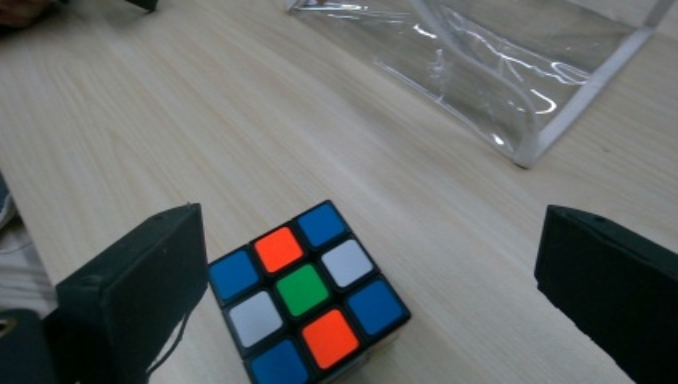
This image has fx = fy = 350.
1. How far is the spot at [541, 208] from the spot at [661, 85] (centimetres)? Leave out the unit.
15.5
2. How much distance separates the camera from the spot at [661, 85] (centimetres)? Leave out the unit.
25.2
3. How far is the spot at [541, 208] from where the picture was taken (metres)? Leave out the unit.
0.200
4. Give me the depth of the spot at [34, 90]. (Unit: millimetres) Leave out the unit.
272
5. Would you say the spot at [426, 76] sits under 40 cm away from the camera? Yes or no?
Yes.
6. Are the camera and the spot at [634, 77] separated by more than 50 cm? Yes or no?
No.
